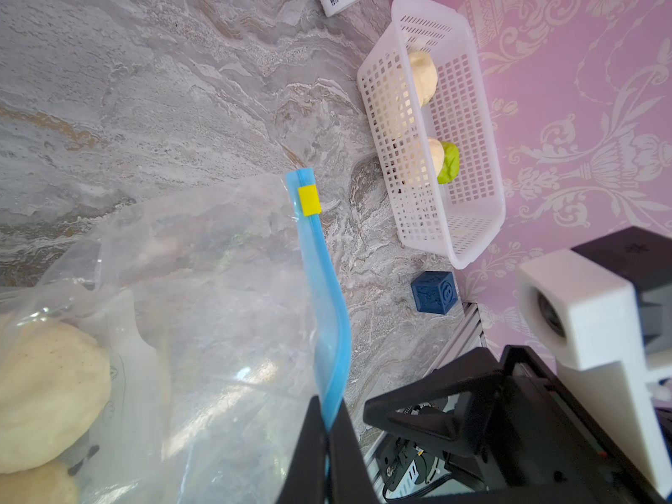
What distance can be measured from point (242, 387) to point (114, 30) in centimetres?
33.6

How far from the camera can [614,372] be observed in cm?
10.1

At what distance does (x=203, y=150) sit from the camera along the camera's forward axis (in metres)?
0.285

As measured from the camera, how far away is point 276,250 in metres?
0.337

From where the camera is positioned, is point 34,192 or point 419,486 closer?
point 34,192

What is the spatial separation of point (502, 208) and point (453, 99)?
218 mm

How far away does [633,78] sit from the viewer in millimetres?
408

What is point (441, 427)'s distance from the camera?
180 mm

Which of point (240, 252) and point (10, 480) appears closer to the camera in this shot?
point (10, 480)

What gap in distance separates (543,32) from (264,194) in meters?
0.501

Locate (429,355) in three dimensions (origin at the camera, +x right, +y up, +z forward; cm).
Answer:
(17.5, -18.4, 54.4)

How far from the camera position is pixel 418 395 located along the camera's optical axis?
0.159 m

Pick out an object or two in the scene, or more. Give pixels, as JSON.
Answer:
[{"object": "yellow slider", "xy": [310, 200]}]

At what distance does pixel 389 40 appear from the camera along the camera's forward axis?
0.360 metres

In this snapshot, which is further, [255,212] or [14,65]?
[255,212]

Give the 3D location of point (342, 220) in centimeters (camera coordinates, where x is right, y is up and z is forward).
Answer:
(0.9, 4.3, 41.2)

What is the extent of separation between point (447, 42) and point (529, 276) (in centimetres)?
54.9

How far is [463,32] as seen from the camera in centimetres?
49.5
